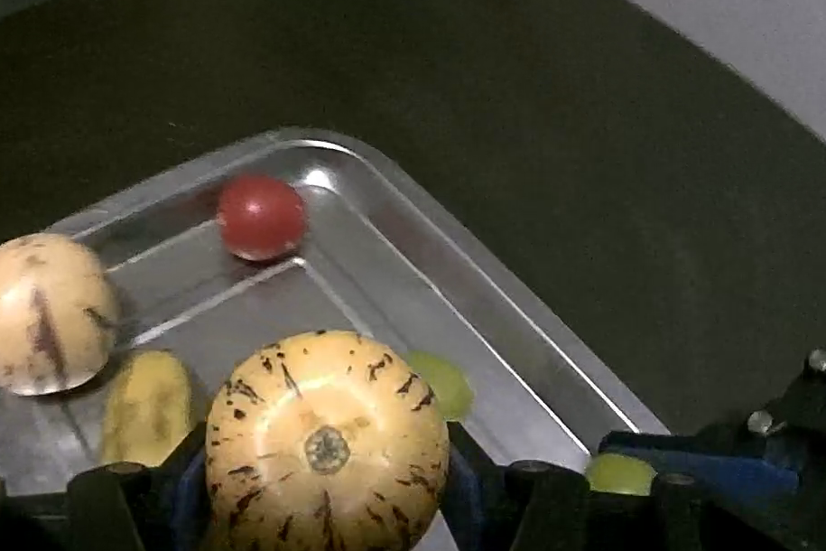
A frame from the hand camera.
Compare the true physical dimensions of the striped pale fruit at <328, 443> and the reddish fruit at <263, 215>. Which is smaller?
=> The reddish fruit.
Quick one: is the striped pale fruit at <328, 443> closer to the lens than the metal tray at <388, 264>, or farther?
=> Closer.
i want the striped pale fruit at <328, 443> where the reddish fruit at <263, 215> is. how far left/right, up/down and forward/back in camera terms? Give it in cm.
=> Left 2.3 cm, up 5.2 cm, forward 10.7 cm.
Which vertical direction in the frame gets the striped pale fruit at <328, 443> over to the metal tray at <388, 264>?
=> Up.
